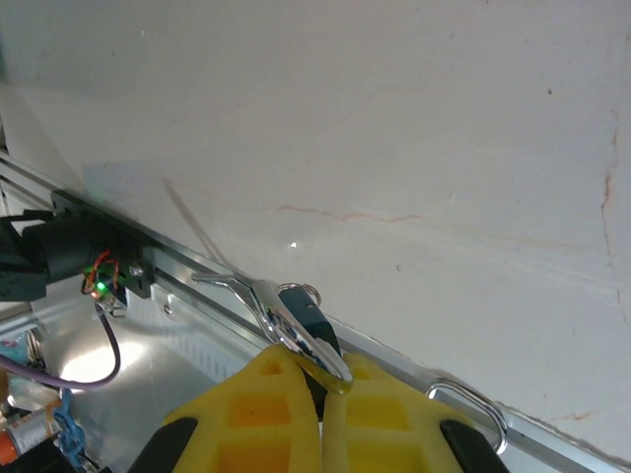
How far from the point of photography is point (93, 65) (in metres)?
0.351

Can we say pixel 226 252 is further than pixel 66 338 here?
No

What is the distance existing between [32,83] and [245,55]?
1.159 ft

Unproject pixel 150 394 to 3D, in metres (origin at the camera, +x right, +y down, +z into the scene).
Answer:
(-0.203, 0.197, 0.478)

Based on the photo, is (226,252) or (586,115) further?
(226,252)

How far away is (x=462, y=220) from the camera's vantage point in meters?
0.186

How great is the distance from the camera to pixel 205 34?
25.6 centimetres

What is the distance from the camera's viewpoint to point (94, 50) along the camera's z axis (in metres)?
0.344

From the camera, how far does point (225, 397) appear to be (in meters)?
0.070

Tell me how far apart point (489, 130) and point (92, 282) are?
41.6 centimetres

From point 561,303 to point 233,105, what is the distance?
0.720ft

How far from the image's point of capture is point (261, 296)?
0.104 metres

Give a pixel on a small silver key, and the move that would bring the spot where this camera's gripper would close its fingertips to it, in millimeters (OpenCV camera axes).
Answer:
(281, 314), offset (-9, -14, 2)

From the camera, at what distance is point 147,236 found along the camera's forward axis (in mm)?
376

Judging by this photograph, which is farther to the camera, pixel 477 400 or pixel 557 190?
pixel 477 400

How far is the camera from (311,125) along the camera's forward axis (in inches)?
8.85

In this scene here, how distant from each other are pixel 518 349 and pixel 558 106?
111mm

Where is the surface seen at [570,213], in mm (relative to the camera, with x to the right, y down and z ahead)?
(106, -10, 158)
